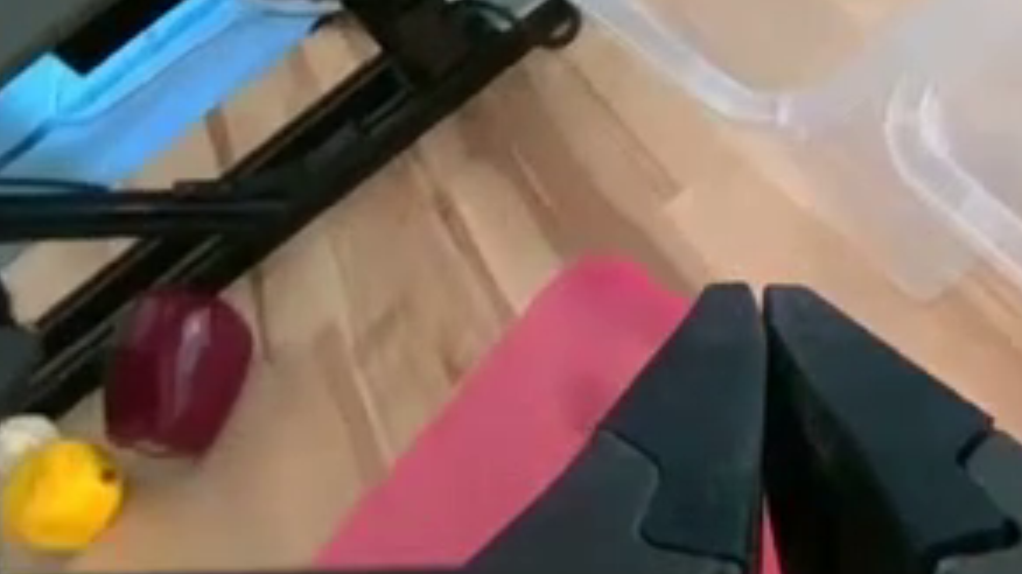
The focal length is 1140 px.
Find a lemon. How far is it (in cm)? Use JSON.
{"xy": [57, 495], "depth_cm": 57.8}
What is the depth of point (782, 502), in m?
0.089
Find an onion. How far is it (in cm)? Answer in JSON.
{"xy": [176, 365], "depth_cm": 56.9}
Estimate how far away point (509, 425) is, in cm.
46.3
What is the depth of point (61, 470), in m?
0.582
